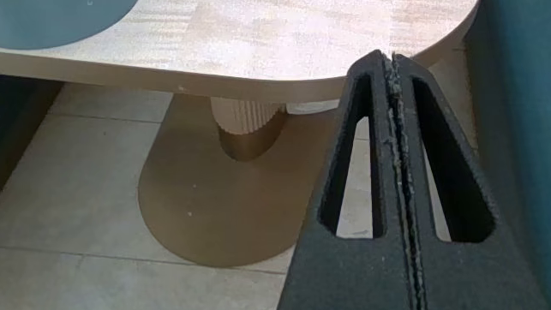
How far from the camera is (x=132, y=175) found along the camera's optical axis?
1.142 metres

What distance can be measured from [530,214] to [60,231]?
82.8 centimetres

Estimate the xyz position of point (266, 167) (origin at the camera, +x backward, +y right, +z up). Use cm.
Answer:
(-112.3, -1.4, -2.4)

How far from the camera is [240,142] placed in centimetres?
110.7

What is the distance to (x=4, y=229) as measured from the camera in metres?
1.095

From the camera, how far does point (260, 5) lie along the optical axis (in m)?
0.364

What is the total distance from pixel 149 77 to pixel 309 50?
0.097m

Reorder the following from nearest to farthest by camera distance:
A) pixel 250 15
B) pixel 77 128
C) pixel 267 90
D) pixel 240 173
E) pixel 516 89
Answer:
pixel 267 90
pixel 250 15
pixel 516 89
pixel 240 173
pixel 77 128

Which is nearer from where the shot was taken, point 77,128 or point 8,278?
point 8,278

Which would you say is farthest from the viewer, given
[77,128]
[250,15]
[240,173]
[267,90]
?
[77,128]

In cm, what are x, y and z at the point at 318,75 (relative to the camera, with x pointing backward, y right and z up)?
(-31.9, 2.5, 4.6)

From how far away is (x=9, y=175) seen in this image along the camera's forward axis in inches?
45.51

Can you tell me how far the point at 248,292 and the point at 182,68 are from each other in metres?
0.710

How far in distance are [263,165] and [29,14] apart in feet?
2.676

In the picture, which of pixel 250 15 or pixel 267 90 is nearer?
pixel 267 90

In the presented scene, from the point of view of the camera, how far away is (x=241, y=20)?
0.355 m

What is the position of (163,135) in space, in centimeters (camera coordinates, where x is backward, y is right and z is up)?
(-119.7, -23.3, 4.2)

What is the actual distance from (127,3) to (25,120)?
34.91 inches

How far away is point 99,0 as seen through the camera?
34.1cm

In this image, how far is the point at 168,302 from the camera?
98.3 centimetres

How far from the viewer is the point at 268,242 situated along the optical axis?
1026 millimetres

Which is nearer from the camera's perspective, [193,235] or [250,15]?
[250,15]

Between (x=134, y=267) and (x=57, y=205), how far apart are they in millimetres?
217
